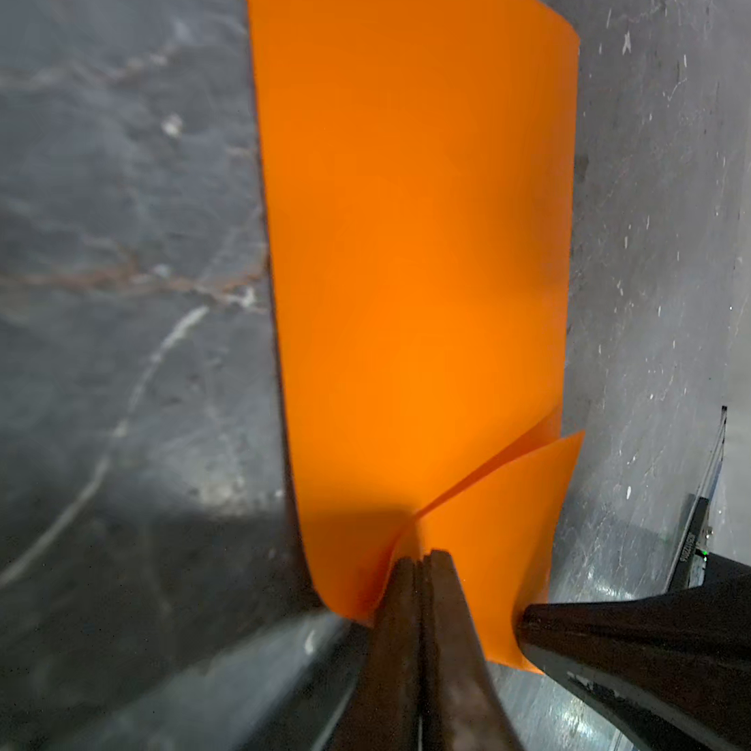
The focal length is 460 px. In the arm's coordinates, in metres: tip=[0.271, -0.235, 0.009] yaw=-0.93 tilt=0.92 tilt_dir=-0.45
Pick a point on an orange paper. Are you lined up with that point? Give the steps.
Orange paper: at (415, 70)
Where the gripper would land if it went straight down: (402, 580)
Gap right in the image ≈ -0.002 m
Gap up in the image ≈ 0.094 m
Image right, in the arm's axes = (cos(yaw), sin(yaw)) = (cos(-0.93), sin(-0.93)) = (0.598, -0.802)
Image up, in the arm's axes = (-sin(yaw), cos(yaw)) = (0.802, 0.598)
Move = gap right · image right + gap up · image up = -0.002 · (0.598, -0.802) + 0.094 · (0.802, 0.598) = (0.074, 0.058) m
Target = tip + move = (0.271, -0.235) + (0.074, 0.058) = (0.345, -0.177) m
Length of the move = √(0.074² + 0.058²) = 0.094 m
Lined up (within 0.02 m)? 0.094 ≥ 0.02, so no
